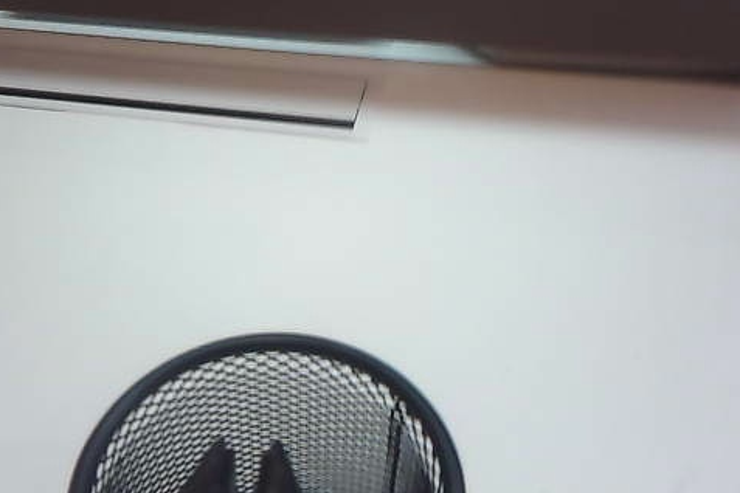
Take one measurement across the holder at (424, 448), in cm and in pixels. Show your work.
True size ≈ 8.2 cm
Opposite edges: (82, 452), (455, 452)
Apparent size = 455 - 82 = 373 px
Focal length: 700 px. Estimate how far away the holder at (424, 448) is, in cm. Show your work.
Distance = focal length × true size / apparent size = 700 × 8.2 / 373 = 15.4 cm
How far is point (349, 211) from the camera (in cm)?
40.8
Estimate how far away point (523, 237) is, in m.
0.39
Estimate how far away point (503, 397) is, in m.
0.29
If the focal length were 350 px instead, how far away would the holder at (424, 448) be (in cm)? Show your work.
Distance = focal length × true size / apparent size = 350 × 8.2 / 373 = 7.7 cm
